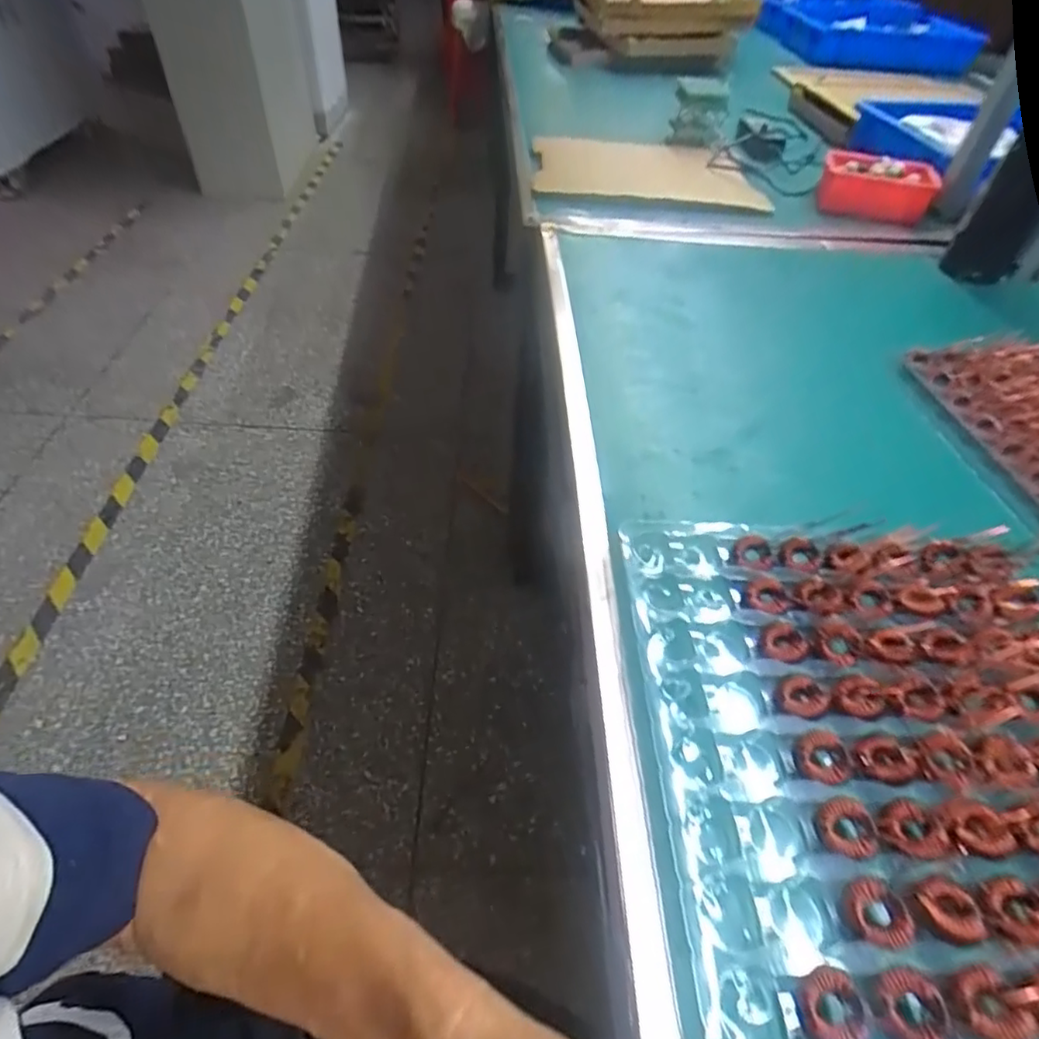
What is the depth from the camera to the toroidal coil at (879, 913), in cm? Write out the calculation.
Opposite edges: (847, 886), (907, 945)
Actual size across the line of sight ≈ 3.7 cm
Size in the image = √((907 − 847)² + (945 − 886)²) = 84 px
Focal length ≈ 590 px
Depth = focal length × actual size ÷ size in the image = 590 × 3.7 ÷ 84 = 26.0 cm
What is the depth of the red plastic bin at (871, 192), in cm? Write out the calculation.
Opposite edges: (819, 179), (935, 198)
Actual size across the line of sight ≈ 18.6 cm
Size in the image = √((935 − 819)² + (198 − 179)²) = 118 px
Depth = focal length × actual size ÷ size in the image = 590 × 18.6 ÷ 118 = 93.0 cm
